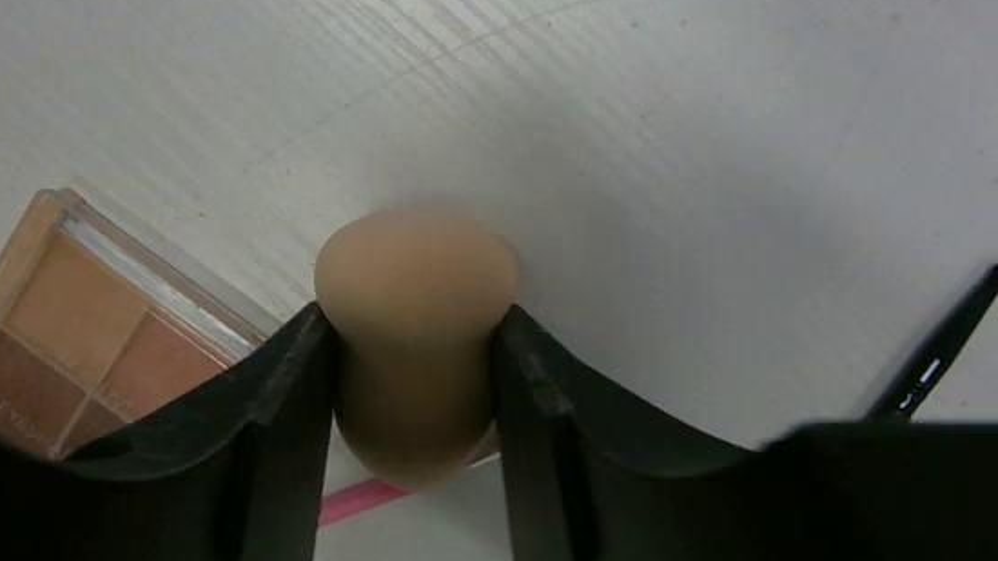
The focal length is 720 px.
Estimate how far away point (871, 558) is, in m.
0.03
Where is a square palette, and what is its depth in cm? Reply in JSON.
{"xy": [75, 331], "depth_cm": 16.2}
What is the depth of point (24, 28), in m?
0.16
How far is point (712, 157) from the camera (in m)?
0.15
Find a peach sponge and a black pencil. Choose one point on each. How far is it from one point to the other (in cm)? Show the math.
Peach sponge: at (414, 260), depth ≈ 12.6 cm
Black pencil: at (942, 334), depth ≈ 14.4 cm
Difference in the image plane ≈ 10.9 cm
Depth difference = 14.4 - 12.6 = 1.8 cm
Straight-line distance = √(difference in the image plane² + depth difference²) = √(10.9² + 1.8²) = 11.0 cm
